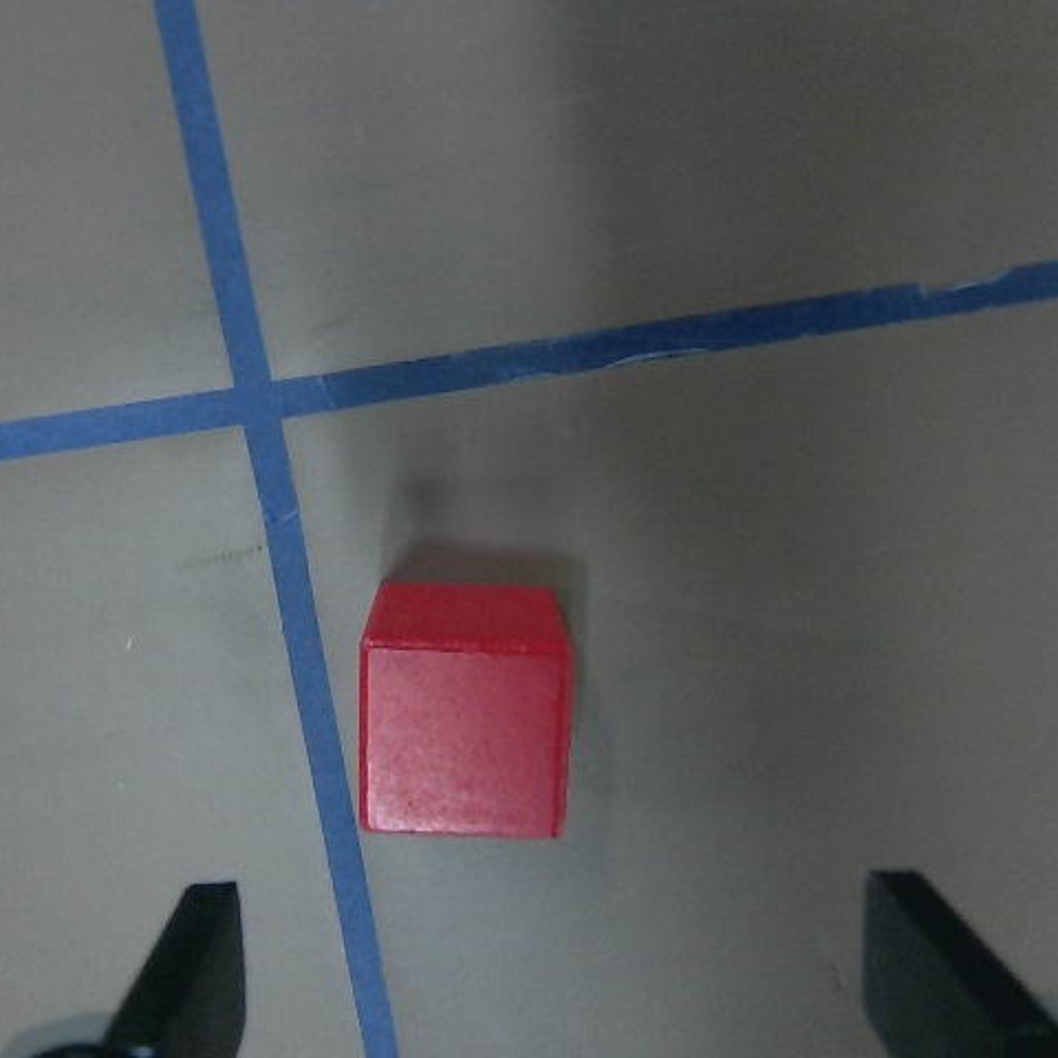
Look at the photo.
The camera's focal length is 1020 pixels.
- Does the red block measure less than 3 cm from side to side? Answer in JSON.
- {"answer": false}
